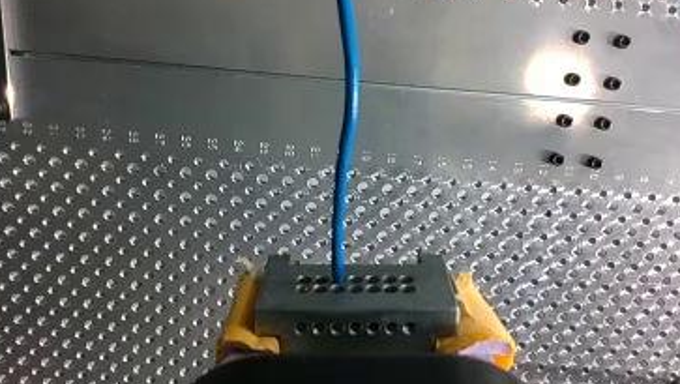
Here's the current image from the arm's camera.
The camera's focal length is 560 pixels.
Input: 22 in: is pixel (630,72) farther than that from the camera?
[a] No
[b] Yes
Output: [a] No
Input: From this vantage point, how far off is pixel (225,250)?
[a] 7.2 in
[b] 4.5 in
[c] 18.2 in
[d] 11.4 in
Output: [c] 18.2 in
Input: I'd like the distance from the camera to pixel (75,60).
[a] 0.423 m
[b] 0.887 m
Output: [a] 0.423 m
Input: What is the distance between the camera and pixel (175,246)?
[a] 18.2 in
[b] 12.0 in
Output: [a] 18.2 in
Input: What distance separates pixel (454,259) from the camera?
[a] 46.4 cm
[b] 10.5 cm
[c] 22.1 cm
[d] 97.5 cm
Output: [a] 46.4 cm
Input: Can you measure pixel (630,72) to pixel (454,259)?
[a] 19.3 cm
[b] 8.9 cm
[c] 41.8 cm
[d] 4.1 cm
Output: [a] 19.3 cm
